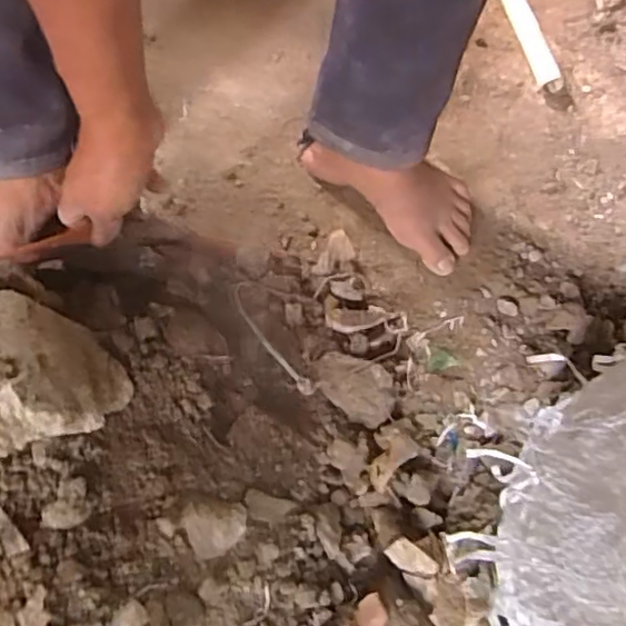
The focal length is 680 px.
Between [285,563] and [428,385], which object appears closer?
[285,563]

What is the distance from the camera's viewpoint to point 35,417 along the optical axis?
419 millimetres

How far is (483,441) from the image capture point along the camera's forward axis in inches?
24.18

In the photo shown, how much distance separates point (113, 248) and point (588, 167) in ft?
1.786

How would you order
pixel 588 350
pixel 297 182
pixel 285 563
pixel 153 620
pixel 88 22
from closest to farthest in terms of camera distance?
pixel 88 22 < pixel 153 620 < pixel 285 563 < pixel 588 350 < pixel 297 182

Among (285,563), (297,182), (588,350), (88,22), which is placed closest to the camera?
(88,22)

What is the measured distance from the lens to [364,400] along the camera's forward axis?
58.7 centimetres

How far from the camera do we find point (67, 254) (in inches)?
21.97

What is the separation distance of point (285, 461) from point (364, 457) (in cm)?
6.8

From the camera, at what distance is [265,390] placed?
22.63 inches

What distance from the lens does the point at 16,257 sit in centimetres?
53.0

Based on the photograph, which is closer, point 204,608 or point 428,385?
point 204,608

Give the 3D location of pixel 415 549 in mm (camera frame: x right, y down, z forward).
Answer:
(77, 180, 527)

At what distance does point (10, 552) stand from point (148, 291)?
0.706 ft

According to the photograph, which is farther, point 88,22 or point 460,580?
point 460,580

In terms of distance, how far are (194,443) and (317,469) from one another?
115mm

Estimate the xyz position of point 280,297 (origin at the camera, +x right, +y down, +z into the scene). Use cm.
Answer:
(-3.0, -1.4, 63.1)

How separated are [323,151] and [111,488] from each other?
429 millimetres

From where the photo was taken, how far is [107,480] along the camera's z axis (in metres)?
0.462

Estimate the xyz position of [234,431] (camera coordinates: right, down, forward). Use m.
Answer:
(-0.062, 0.093, 0.536)

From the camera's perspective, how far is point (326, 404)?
59.5 centimetres

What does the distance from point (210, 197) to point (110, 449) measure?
370 millimetres

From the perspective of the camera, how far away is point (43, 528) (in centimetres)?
43.1
